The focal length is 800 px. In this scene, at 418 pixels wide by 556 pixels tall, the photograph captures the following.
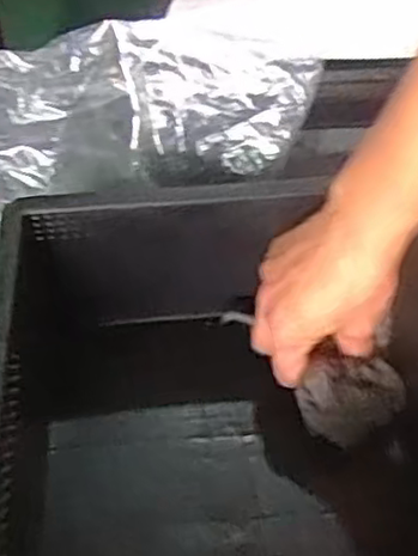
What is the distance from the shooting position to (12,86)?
0.488m

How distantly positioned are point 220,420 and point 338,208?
15.6cm

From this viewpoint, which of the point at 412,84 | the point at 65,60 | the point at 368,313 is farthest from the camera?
the point at 65,60

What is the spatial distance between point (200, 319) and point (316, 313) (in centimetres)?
11.7

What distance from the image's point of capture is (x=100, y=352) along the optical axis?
51.9cm

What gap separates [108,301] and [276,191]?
142 mm

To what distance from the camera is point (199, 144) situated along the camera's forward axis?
1.669ft

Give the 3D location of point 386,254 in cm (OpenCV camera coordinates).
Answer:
(9.0, -1.3, 41.9)

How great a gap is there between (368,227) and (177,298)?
0.555 feet

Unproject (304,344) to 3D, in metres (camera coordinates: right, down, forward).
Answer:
(0.053, 0.037, 0.460)

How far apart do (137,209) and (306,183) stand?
0.100m

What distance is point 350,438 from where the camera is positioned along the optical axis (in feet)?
1.575

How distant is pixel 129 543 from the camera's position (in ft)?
1.476

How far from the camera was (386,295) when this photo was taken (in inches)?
17.28

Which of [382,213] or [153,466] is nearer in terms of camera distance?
[382,213]

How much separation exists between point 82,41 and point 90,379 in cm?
21.5

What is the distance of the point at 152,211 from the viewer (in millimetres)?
472

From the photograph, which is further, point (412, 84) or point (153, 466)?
point (153, 466)

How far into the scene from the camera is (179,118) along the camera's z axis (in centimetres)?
51.4

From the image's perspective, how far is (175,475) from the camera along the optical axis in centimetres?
47.5

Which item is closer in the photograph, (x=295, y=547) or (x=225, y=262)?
(x=295, y=547)

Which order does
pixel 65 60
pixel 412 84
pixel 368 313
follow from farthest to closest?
pixel 65 60 → pixel 368 313 → pixel 412 84

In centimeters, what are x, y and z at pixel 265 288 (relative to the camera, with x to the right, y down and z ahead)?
(3.2, 0.6, 47.1)
